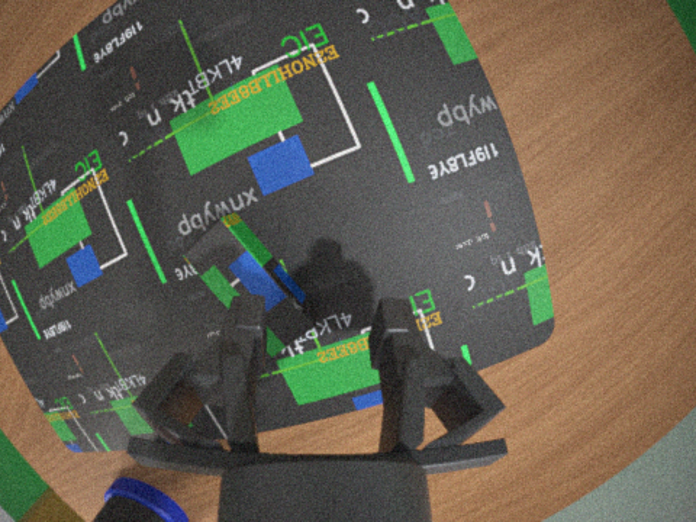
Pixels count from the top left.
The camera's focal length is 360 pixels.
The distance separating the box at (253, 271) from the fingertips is 5.6cm.
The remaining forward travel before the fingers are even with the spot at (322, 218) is 7.0cm.
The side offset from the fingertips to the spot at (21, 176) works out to 22.5cm to the left.
